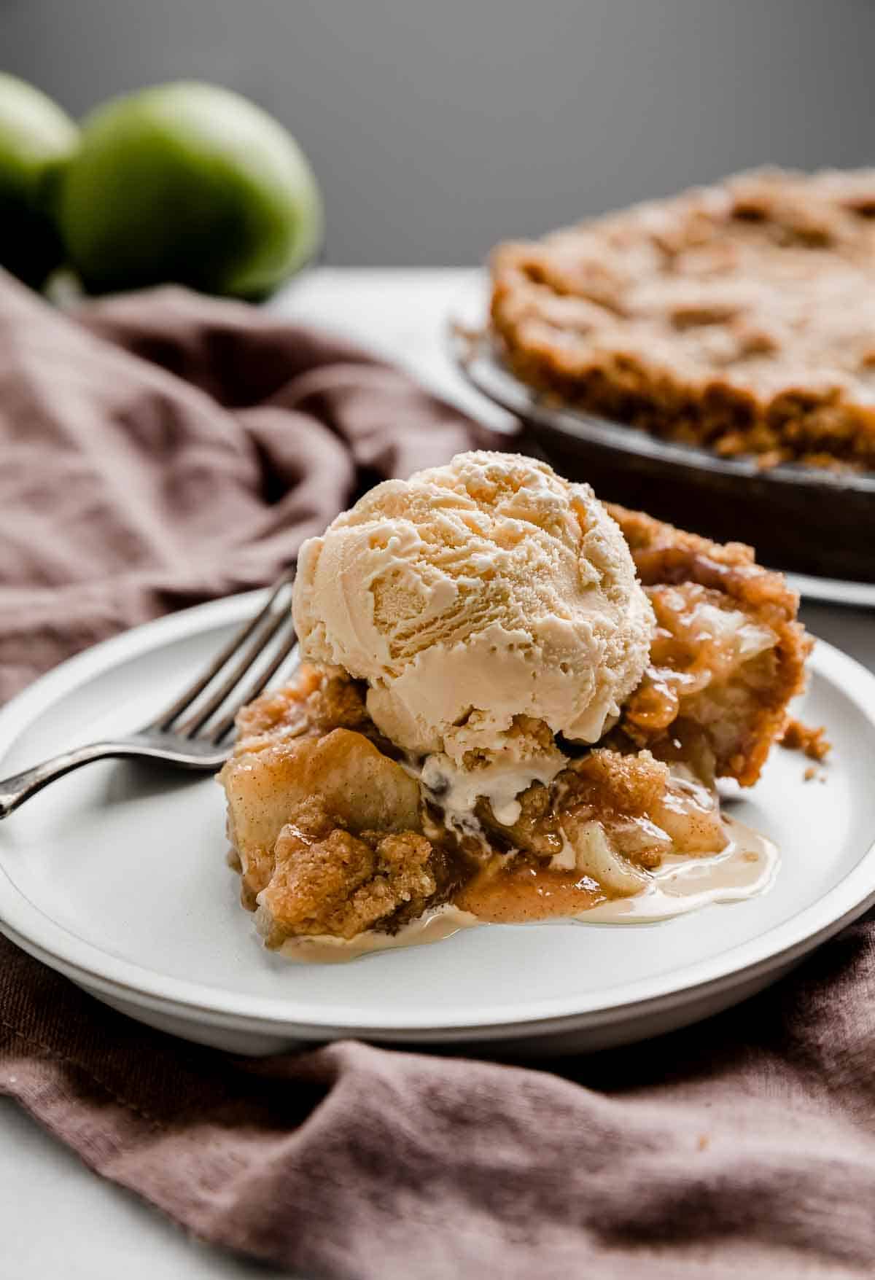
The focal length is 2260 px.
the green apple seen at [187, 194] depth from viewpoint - 67.9 centimetres
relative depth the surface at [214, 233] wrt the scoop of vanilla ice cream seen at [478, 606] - 32.6 centimetres
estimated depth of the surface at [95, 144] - 68.9 centimetres
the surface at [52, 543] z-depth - 51.7 centimetres
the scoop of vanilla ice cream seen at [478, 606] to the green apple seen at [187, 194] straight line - 35.1 centimetres
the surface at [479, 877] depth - 36.2 centimetres
